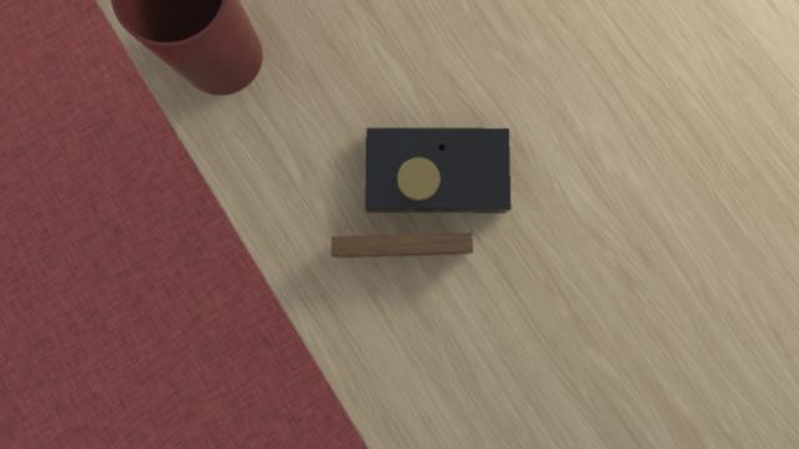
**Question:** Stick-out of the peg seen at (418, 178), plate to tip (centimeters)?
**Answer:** 1.0 cm

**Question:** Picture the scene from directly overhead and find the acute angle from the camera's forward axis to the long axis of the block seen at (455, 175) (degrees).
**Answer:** 89 degrees

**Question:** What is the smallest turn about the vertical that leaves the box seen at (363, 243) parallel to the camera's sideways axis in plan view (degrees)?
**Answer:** 2 degrees

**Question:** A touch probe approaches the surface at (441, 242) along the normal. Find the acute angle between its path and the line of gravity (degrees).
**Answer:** 0 degrees

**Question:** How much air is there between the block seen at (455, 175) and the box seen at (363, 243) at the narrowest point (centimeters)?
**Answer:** 2.3 cm

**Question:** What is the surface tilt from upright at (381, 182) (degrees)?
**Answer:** 90 degrees

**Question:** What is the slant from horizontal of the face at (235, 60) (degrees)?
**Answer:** 88 degrees

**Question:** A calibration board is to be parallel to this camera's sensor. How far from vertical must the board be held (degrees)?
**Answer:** 84 degrees

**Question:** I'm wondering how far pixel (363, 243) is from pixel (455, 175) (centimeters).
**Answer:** 10.7 cm

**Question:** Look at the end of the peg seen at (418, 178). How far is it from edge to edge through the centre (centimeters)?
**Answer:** 3.9 cm

